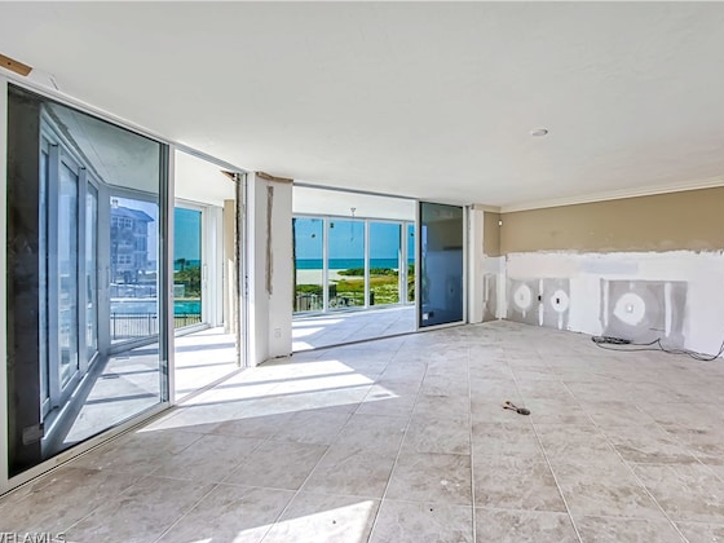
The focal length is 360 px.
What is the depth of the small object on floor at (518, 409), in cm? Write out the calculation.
Edge pixels: (503, 403), (530, 414)
Real span ≈ 24.6 cm
Apparent span = √((530 - 503)² + (414 - 403)²) = 29 px
Distance = focal length · real span / apparent span = 360 · 24.6 / 29 = 305.4 cm
